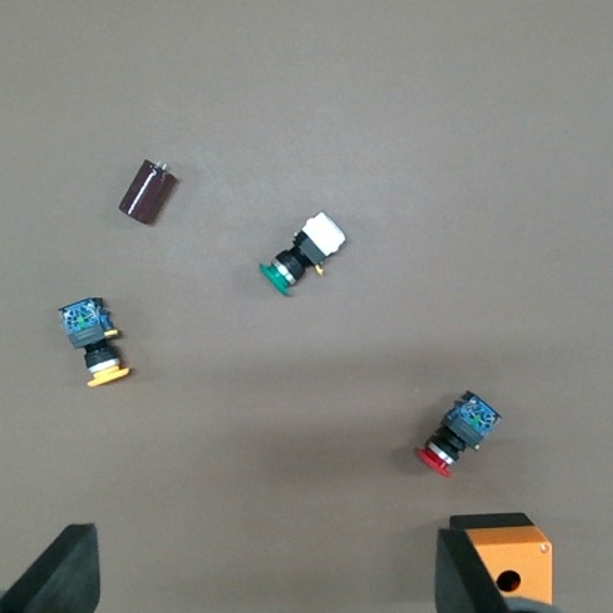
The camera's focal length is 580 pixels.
The dark maroon cylinder sits 415 mm from the gripper's fingertips.
